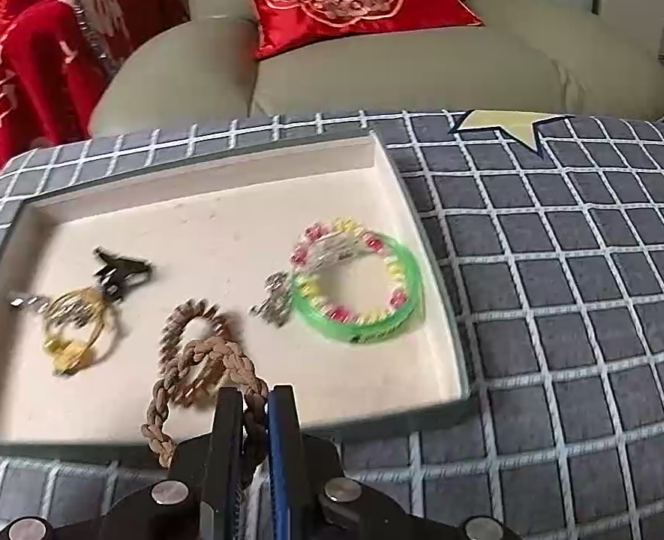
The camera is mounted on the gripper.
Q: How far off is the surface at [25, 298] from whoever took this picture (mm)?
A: Close to 278 mm.
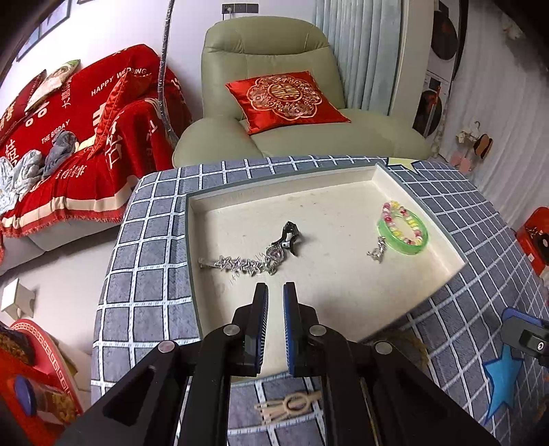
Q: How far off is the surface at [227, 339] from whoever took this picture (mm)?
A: Close to 72 mm.
